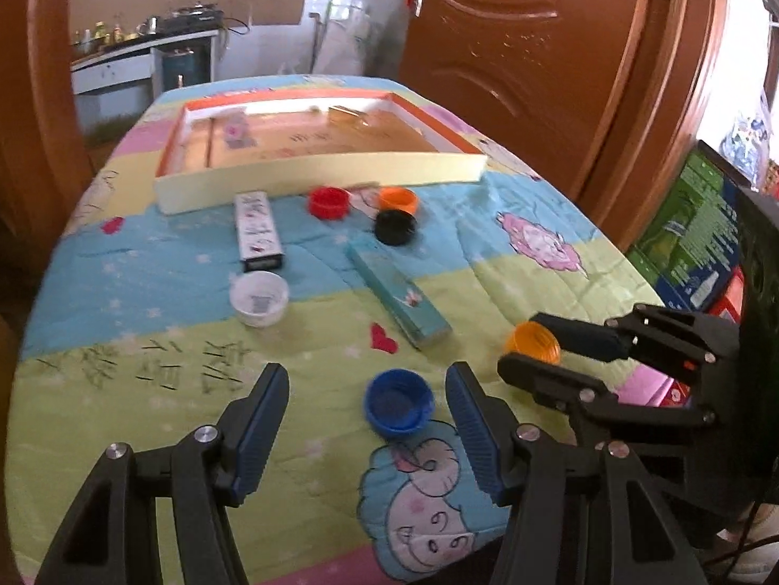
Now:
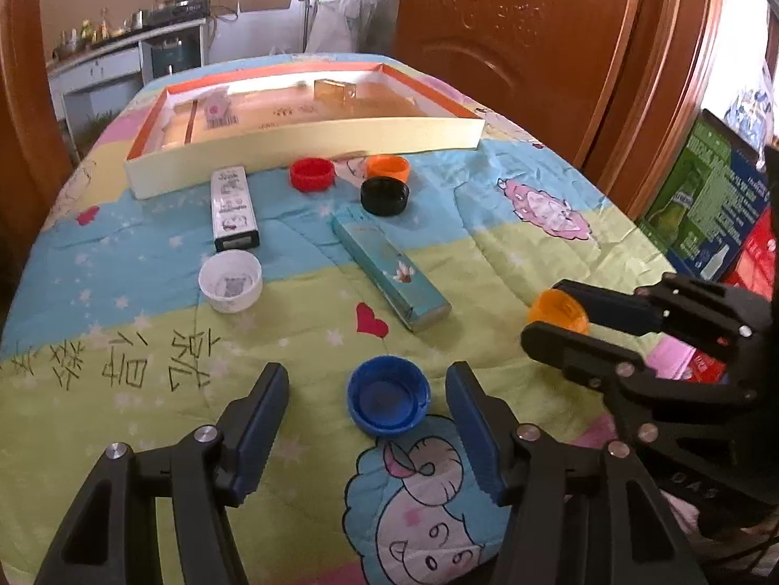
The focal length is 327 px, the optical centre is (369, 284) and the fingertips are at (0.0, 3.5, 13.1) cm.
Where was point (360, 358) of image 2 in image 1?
[374, 371]
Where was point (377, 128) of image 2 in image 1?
[388, 161]
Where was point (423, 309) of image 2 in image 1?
[428, 330]
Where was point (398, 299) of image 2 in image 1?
[407, 321]
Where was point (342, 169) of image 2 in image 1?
[356, 199]
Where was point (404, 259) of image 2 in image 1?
[412, 286]
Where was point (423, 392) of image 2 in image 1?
[427, 400]
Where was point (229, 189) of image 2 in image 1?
[253, 212]
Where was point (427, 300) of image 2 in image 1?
[431, 322]
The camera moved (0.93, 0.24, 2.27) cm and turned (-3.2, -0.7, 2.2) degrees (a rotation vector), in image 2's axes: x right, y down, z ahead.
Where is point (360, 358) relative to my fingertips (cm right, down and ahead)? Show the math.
Same point in image 1: (374, 371)
Lens distortion: small
With the camera's turn undone = (374, 371) rotated by (3.2, 0.7, -2.2) degrees = (381, 351)
Shift in x = 381 - 360 = 21 px
Pixels from centre = 381 - 369 = 12 px
Depth = (focal length · move right - pixels from centre · move ahead) / shift = (327 · 0.93 - 12 · 2.27) / 21 = (304.11 - 27.24) / 21 = 276.87 / 21 = 13.2 cm
Right of the camera = (x - centre x) · depth / focal length = (360 - 369) · 13.2 / 327 = -0.4 cm
Down from the camera = (y - centre y) · depth / focal length = (358 - 284) · 13.2 / 327 = 3.0 cm
Offset = (right, down, depth) - fingertips = (-0.4, 3.0, 13.2) - (0.0, 3.5, 13.1) = (-0.4, -0.5, 0.1) cm
Between the fingers? yes
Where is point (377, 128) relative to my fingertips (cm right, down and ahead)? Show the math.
Same point in image 1: (388, 161)
Lens distortion: too large to triangulate
Estimated depth ≈ 22.9 cm
Right of the camera ≈ 0.6 cm
Down from the camera ≈ -11.9 cm
Offset = (right, down, depth) - fingertips = (0.6, -11.9, 22.9) - (0.0, 3.5, 13.1) = (0.6, -15.4, 9.8) cm
Between the fingers? no
